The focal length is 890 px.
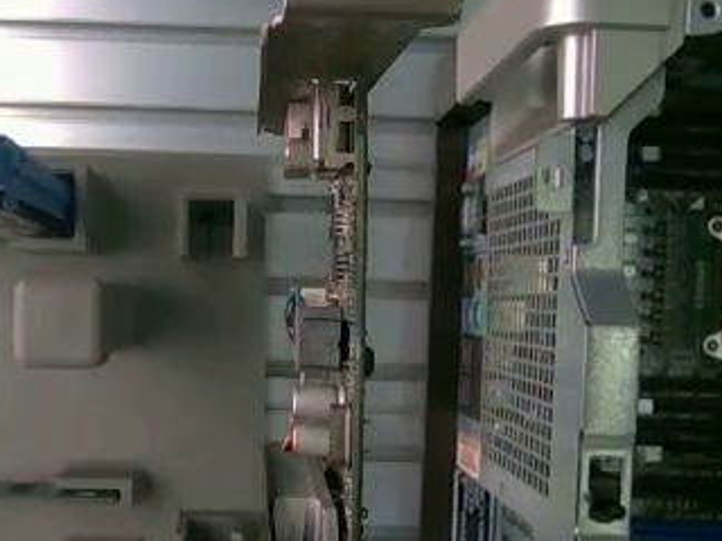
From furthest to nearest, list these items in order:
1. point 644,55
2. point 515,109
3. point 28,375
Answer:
point 28,375
point 515,109
point 644,55

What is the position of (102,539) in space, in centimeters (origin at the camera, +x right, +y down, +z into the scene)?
(-12.3, 12.8, 40.6)

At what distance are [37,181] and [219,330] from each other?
0.127 meters

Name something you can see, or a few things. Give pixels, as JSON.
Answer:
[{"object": "gpu", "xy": [328, 330]}]

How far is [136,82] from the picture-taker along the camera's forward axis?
1.392ft

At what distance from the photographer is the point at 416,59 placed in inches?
17.33

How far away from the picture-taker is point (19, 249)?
1.247ft

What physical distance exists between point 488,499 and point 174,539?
0.150 meters

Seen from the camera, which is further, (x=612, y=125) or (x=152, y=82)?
(x=152, y=82)

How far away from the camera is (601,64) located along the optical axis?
0.911 ft

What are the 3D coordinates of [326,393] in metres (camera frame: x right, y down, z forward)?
(-0.006, 0.021, 0.153)

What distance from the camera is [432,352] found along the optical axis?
1.379 feet

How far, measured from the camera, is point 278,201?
431 mm

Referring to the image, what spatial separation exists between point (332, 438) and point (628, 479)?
0.498 ft

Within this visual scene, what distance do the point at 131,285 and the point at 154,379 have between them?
0.152 ft

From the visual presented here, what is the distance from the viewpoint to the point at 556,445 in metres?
0.292

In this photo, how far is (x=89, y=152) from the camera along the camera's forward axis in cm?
42.0

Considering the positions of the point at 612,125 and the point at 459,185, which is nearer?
the point at 612,125
